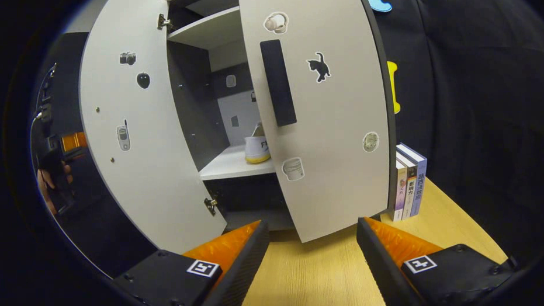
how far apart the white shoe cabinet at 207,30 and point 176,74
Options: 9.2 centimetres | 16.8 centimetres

16.8 centimetres

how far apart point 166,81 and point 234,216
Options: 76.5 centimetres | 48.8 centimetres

48.8 centimetres

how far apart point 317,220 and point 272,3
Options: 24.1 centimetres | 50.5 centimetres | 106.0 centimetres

50.5 centimetres

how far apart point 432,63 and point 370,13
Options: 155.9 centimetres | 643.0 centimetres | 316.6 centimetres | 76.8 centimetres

76.8 centimetres

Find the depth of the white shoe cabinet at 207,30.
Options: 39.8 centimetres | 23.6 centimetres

39.8 centimetres

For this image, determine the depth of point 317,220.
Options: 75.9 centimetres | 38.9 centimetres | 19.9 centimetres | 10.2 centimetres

38.9 centimetres

